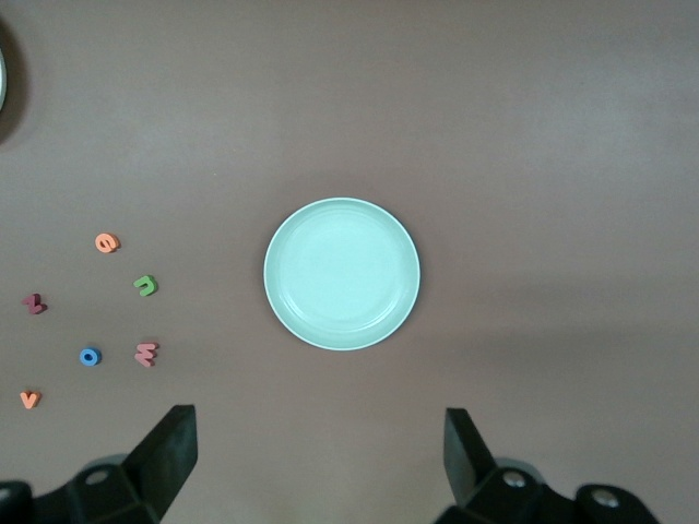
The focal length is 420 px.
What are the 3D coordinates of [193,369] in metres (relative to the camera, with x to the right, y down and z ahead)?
(-0.222, 0.149, 0.591)

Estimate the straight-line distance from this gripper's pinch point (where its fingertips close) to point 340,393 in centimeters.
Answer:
44.3

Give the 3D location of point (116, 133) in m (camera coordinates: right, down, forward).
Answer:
(-0.304, -0.168, 0.540)

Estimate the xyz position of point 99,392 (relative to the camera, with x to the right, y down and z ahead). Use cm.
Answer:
(-36.2, 18.5, 60.0)

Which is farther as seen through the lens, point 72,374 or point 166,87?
point 72,374

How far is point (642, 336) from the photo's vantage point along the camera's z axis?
0.563 meters

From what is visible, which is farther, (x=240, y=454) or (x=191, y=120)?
(x=240, y=454)

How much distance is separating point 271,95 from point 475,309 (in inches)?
15.03

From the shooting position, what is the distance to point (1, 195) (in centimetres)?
55.7

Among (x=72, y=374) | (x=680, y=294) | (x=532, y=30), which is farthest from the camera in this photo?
(x=72, y=374)

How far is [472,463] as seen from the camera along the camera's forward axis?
0.375 ft

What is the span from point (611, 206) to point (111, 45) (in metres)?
0.663

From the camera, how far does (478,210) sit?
0.543 m

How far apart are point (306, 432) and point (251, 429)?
0.079 m

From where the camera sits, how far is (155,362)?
0.590 meters

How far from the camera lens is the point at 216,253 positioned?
1.846 ft

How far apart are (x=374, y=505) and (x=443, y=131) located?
536 mm

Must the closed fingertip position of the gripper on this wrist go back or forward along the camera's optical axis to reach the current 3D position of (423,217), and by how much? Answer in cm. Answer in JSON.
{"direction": "forward", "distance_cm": 38.2}

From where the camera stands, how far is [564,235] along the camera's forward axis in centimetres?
54.5

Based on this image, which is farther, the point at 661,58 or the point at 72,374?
the point at 72,374

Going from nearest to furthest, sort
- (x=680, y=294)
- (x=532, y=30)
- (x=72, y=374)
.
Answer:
(x=532, y=30) → (x=680, y=294) → (x=72, y=374)

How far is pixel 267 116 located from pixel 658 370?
62.1 cm

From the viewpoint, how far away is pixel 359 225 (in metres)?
0.545

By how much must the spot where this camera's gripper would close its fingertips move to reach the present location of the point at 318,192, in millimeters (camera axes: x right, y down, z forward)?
(-33, -151, 382)

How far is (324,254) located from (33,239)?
1.300 feet

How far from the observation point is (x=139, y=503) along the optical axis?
0.102m

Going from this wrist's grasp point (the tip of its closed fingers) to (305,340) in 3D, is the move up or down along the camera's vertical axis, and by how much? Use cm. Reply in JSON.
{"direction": "down", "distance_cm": 4.1}
